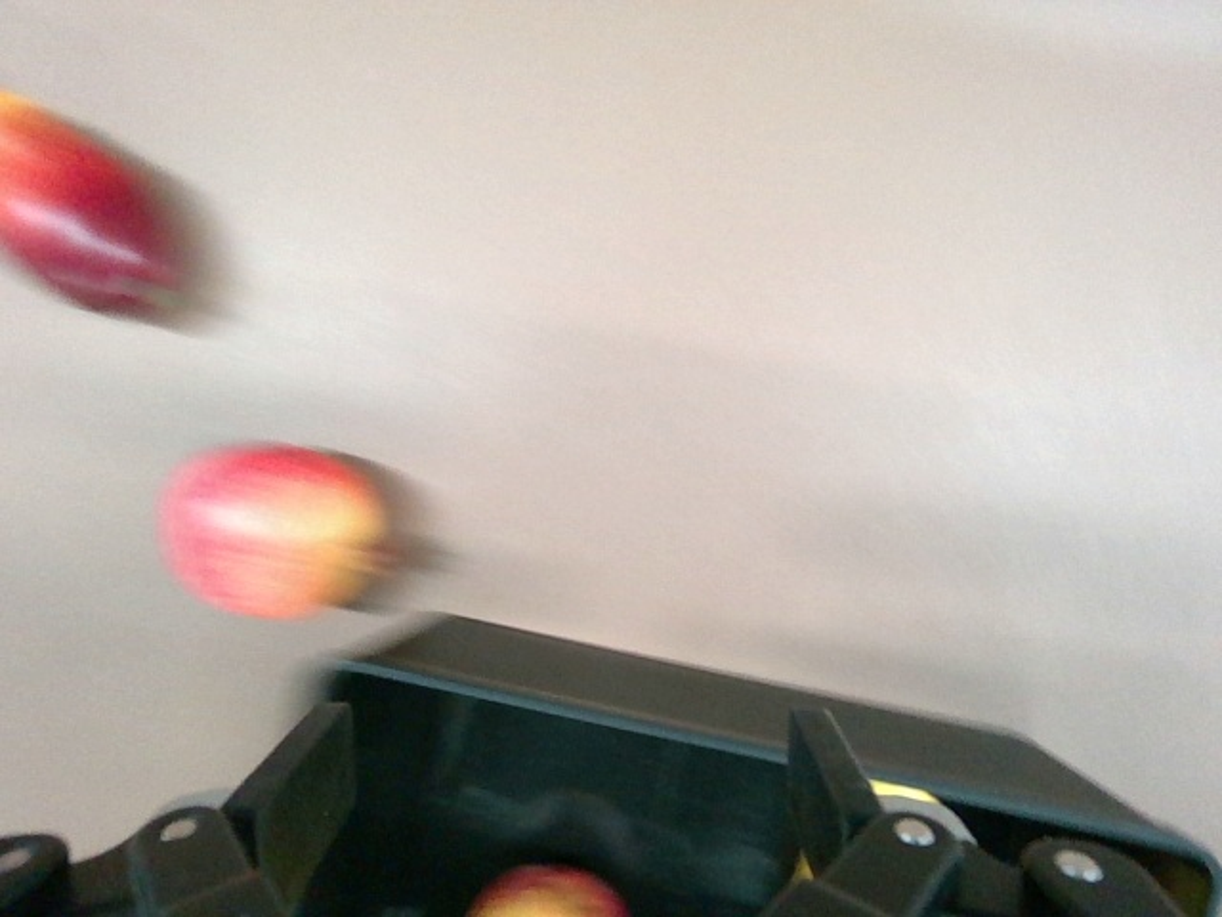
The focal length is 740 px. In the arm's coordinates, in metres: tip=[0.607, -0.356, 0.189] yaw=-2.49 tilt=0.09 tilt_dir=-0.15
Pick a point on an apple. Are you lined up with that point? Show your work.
Apple: at (527, 889)
Going straight down, the gripper lands at: (620, 585)
Error right in the picture ~ -0.041 m
Error up in the picture ~ -0.128 m
Picture right, in the arm's axes = (cos(yaw), sin(yaw)) = (cos(-2.49), sin(-2.49)) = (-0.795, -0.606)
Picture up, in the arm's axes = (-sin(yaw), cos(yaw)) = (0.606, -0.795)
Move = error right * picture right + error up * picture up = -0.041 * (-0.795, -0.606) + (-0.128) * (0.606, -0.795) = (-0.045, 0.127) m
New position = tip + move = (0.607, -0.356) + (-0.045, 0.127) = (0.562, -0.229) m
Length of the move = sqrt((-0.045)**2 + 0.127**2) = 0.135 m
Lined up (within 0.02 m)? 0.135 >= 0.02, so no
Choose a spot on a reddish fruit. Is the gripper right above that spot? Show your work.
Reddish fruit: at (83, 224)
Going straight down, the gripper lands at: (620, 585)
Error right in the picture ~ -0.220 m
Error up in the picture ~ 0.165 m
Picture right, in the arm's axes = (cos(yaw), sin(yaw)) = (cos(-2.49), sin(-2.49)) = (-0.795, -0.606)
Picture up, in the arm's axes = (-sin(yaw), cos(yaw)) = (0.606, -0.795)
Move = error right * picture right + error up * picture up = -0.220 * (-0.795, -0.606) + 0.165 * (0.606, -0.795) = (0.275, 0.002) m
New position = tip + move = (0.607, -0.356) + (0.275, 0.002) = (0.882, -0.354) m
Length of the move = sqrt(0.275**2 + 0.002**2) = 0.275 m
Lined up (within 0.02 m)? 0.275 >= 0.02, so no
